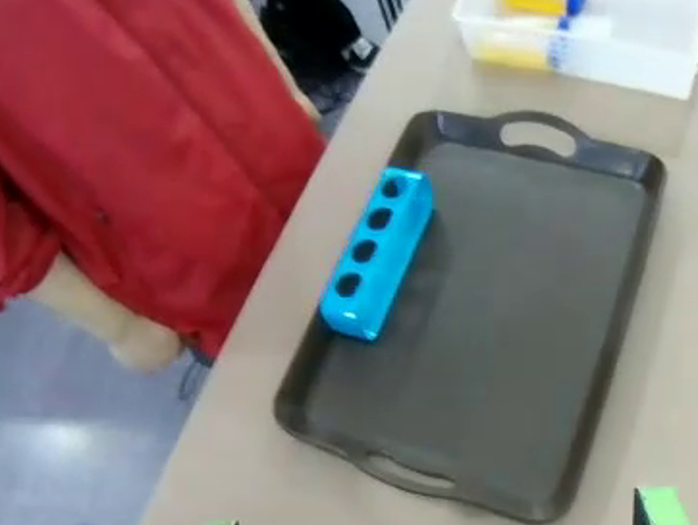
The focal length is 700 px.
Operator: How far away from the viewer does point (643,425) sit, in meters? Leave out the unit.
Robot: 0.567
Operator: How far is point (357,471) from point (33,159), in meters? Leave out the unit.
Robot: 0.440
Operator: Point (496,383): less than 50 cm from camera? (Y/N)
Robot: N
